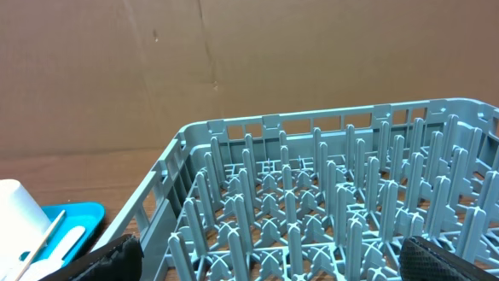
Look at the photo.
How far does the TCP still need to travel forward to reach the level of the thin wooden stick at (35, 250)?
18.8cm or so.
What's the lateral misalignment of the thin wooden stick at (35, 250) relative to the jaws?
Approximately 29.8cm left.
